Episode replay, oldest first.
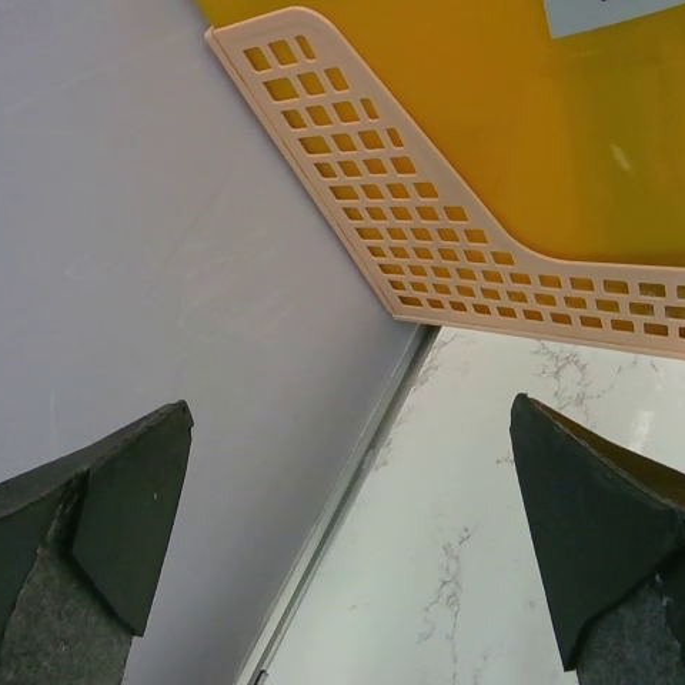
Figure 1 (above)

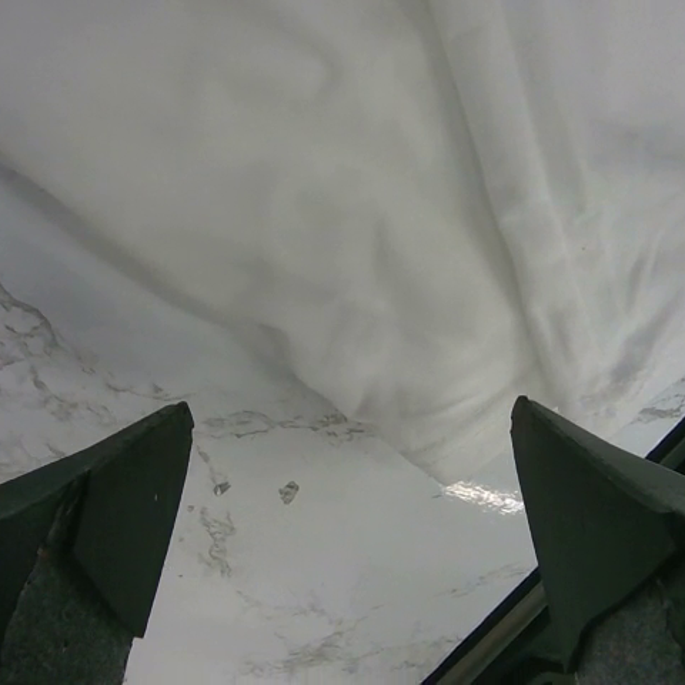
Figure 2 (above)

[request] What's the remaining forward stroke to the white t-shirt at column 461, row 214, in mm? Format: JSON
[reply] {"result_mm": 53}
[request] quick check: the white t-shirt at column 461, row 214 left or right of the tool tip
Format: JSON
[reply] {"result": "right"}
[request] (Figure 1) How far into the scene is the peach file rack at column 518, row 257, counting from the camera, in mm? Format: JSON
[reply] {"result_mm": 360}
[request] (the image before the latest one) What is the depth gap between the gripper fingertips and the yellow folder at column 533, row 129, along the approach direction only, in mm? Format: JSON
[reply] {"result_mm": 178}
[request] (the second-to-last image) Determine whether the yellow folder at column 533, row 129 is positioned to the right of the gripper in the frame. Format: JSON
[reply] {"result": true}
